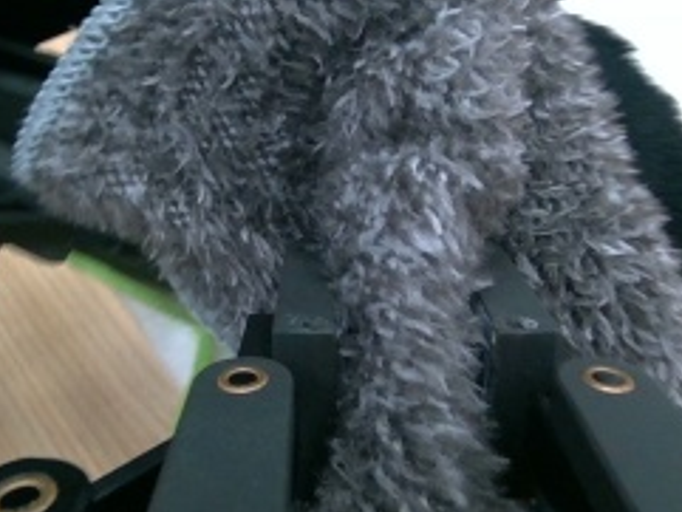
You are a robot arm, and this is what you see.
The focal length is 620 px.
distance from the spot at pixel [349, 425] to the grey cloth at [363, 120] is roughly 40 mm
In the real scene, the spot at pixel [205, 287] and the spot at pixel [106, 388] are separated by 196 mm, point to point.
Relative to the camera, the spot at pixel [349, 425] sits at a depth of 78 mm.
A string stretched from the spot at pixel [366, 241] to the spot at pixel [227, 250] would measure 23 mm.
